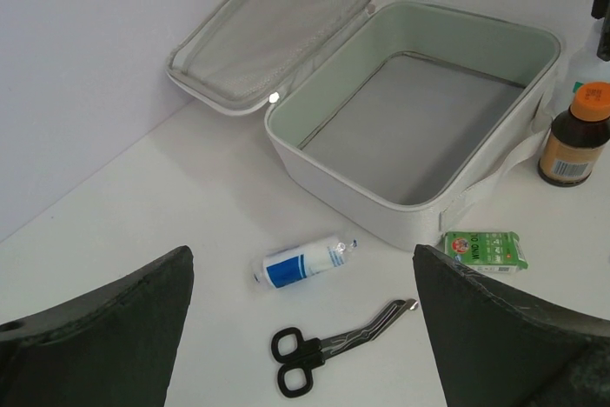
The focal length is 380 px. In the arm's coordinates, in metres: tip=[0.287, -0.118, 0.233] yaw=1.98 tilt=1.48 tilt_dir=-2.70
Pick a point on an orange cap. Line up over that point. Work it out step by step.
Orange cap: pixel (596, 96)
Spot straight below the gripper: (384, 367)
Gap right in the image ≈ 0.199 m
Gap up in the image ≈ 0.168 m
Image right, in the arm's axes = (cos(yaw), sin(yaw)) = (cos(1.98), sin(1.98)) = (-0.398, 0.917)
Image up, in the arm's axes = (-sin(yaw), cos(yaw)) = (-0.917, -0.398)
Move = gap right · image right + gap up · image up = 0.199 · (-0.398, 0.917) + 0.168 · (-0.917, -0.398) = (-0.233, 0.116) m
Goal = tip + move = (0.287, -0.118) + (-0.233, 0.116) = (0.054, -0.002) m
Distance to move = √((-0.233)² + 0.116²) = 0.260 m
Already lined up (within 0.02 m)? 0.260 ≥ 0.02, so no
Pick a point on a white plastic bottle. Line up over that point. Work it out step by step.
White plastic bottle: pixel (588, 70)
Spot straight below the gripper: (384, 367)
Gap right in the image ≈ 0.224 m
Gap up in the image ≈ 0.228 m
Image right, in the arm's axes = (cos(yaw), sin(yaw)) = (cos(1.98), sin(1.98)) = (-0.398, 0.917)
Image up, in the arm's axes = (-sin(yaw), cos(yaw)) = (-0.917, -0.398)
Move = gap right · image right + gap up · image up = 0.224 · (-0.398, 0.917) + 0.228 · (-0.917, -0.398) = (-0.298, 0.115) m
Goal = tip + move = (0.287, -0.118) + (-0.298, 0.115) = (-0.011, -0.003) m
Distance to move = √((-0.298)² + 0.115²) = 0.319 m
Already lined up (within 0.02 m)? 0.319 ≥ 0.02, so no
